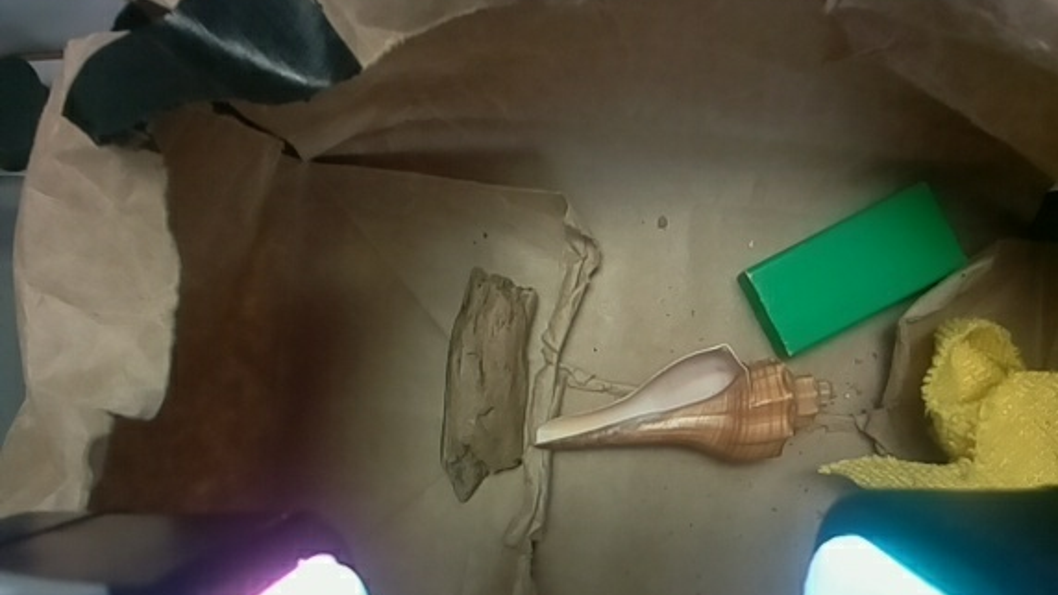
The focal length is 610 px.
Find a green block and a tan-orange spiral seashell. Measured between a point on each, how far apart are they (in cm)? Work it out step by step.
Green block: at (851, 267), depth ≈ 17.8 cm
Tan-orange spiral seashell: at (687, 409), depth ≈ 17.2 cm
Gap in the image plane ≈ 6.5 cm
Depth gap = 17.8 - 17.2 = 0.6 cm
Distance = sqrt(gap in the image plane^2 + depth gap^2) = sqrt(6.5^2 + 0.6^2) = 6.5 cm
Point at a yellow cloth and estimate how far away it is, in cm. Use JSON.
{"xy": [1020, 416], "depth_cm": 14.5}
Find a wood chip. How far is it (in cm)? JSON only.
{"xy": [485, 379], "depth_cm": 17.8}
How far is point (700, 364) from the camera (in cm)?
17.4
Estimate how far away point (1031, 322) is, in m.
0.176
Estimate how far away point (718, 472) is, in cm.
18.9
